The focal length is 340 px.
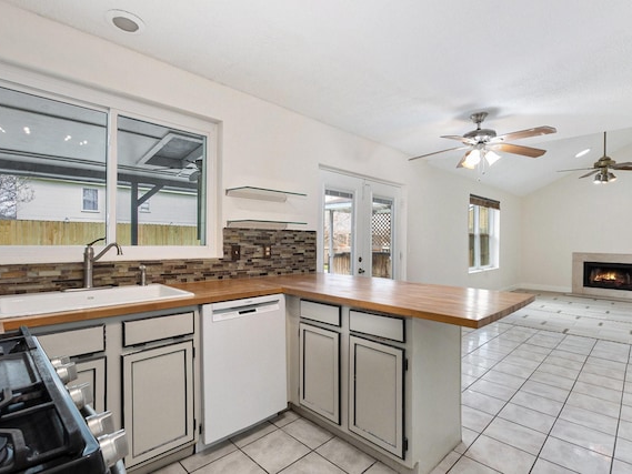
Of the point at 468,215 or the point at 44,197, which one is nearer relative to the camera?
the point at 44,197

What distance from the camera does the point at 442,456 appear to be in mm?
1943

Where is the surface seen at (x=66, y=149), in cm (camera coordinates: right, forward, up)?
(-156, 206, 55)

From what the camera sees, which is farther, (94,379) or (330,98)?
(330,98)

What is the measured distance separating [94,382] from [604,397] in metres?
3.58

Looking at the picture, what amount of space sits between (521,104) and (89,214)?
3.63 metres

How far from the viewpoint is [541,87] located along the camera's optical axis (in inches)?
110

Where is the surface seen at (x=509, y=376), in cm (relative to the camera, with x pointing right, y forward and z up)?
(175, 316, -127)

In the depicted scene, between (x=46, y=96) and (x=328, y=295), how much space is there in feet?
6.67

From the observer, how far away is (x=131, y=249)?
7.33 feet

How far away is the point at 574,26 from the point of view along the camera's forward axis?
2.01 m

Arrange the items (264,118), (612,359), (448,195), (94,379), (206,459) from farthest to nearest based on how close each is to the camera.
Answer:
(448,195)
(612,359)
(264,118)
(206,459)
(94,379)

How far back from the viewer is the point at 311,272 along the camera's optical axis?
3360 mm

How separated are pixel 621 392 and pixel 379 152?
10.4ft

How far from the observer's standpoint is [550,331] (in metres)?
4.76

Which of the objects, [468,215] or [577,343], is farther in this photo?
[468,215]

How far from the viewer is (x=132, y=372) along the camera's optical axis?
163cm

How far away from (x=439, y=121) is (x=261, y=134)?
6.12 feet

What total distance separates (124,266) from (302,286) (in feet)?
3.82

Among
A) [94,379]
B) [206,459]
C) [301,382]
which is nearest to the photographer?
[94,379]

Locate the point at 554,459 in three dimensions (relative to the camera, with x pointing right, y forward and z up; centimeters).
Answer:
(136, 199, -127)

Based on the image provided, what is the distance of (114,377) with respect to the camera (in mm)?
1586

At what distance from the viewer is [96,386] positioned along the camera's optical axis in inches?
60.0
